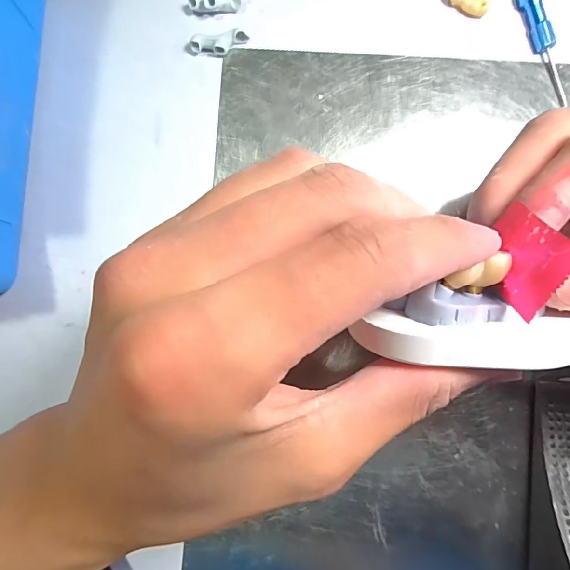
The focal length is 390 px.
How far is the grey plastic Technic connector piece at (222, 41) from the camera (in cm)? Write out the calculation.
Opposite edges: (187, 48), (249, 38)
Actual size ~ 3.0 cm
Size in the image = sqrt((249 - 187)**2 + (48 - 38)**2) = 63 px
Depth = focal length * actual size / size in the image = 390 * 3.0 / 63 = 18.6 cm
